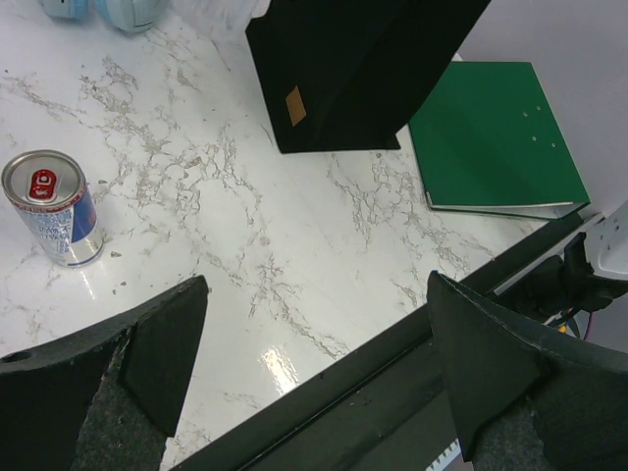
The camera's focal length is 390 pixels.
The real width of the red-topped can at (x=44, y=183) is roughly 6 cm.
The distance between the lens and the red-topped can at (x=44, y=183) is 28 cm.
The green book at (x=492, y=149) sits 65 cm from the camera.
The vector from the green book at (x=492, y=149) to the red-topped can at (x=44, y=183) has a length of 63 cm.
